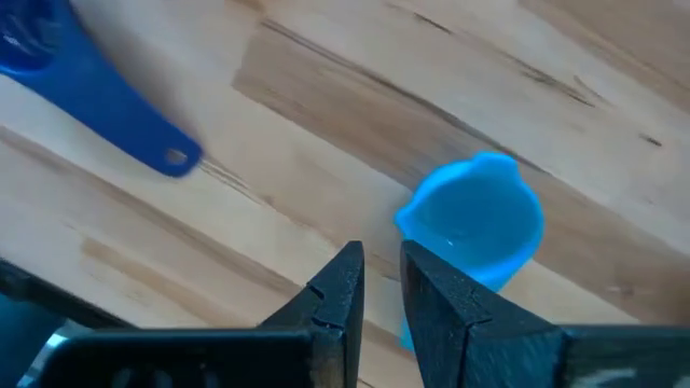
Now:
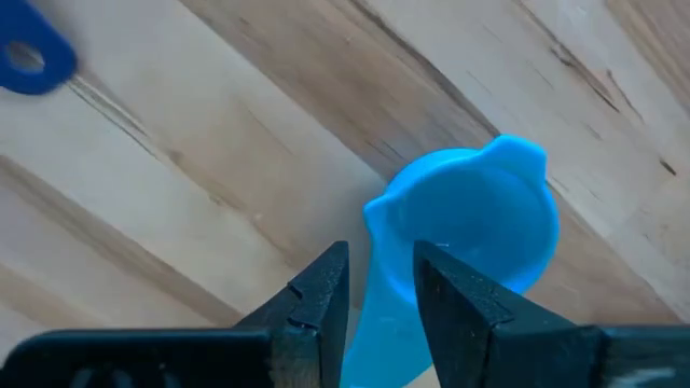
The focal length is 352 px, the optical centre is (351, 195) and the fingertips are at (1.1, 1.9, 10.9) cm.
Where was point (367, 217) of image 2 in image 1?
[398, 222]
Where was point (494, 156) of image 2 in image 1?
[478, 170]
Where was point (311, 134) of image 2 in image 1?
[355, 169]
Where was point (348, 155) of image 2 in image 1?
[383, 178]
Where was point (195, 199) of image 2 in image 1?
[284, 225]
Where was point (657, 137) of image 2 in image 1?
[630, 117]
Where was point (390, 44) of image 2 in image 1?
[400, 97]
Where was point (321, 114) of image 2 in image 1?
[360, 154]
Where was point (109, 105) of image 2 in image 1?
[223, 173]
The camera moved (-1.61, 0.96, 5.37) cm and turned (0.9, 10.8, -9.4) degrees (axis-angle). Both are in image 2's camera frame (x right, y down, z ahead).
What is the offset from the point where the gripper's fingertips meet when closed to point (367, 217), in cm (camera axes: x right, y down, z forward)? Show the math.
In image 1: (398, 222)
Lens distortion: small
Without the rotation = (398, 222) rotated by (-0.9, -10.8, 9.4) degrees = (326, 229)
Shift in x = 326 - 367 = -41 px
Pixels from centre = 326 - 351 = -25 px
Depth = (focal length · move right - pixels from centre · move ahead) / shift = (352 · (-1.61) - (-25) · 5.37) / (-41) = (-566.72 - (-134.25)) / (-41) = -432.47 / (-41) = 10.5 cm
Right of the camera = (x - centre x) · depth / focal length = (367 - 351) · 10.5 / 352 = 0.5 cm
Down from the camera = (y - centre y) · depth / focal length = (217 - 195) · 10.5 / 352 = 0.7 cm
Offset = (right, down, depth) - fingertips = (0.5, 0.7, 10.5) - (1.1, 1.9, 10.9) = (-0.6, -1.2, -0.4) cm
Between the fingers? maybe
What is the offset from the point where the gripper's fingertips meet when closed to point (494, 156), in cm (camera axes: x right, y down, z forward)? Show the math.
In image 1: (478, 170)
Lens distortion: small
Without the rotation = (478, 170) rotated by (-0.9, -10.8, 9.4) degrees = (409, 191)
Shift in x = 409 - 494 = -85 px
Pixels from centre = 409 - 351 = 58 px
Depth = (focal length · move right - pixels from centre · move ahead) / shift = (352 · (-1.61) - 58 · 5.37) / (-85) = (-566.72 - 311.46) / (-85) = -878.18 / (-85) = 10.3 cm
Right of the camera = (x - centre x) · depth / focal length = (494 - 351) · 10.3 / 352 = 4.2 cm
Down from the camera = (y - centre y) · depth / focal length = (156 - 195) · 10.3 / 352 = -1.1 cm
Offset = (right, down, depth) - fingertips = (4.2, -1.1, 10.3) - (1.1, 1.9, 10.9) = (3.1, -3.0, -0.6) cm
Between the fingers? no
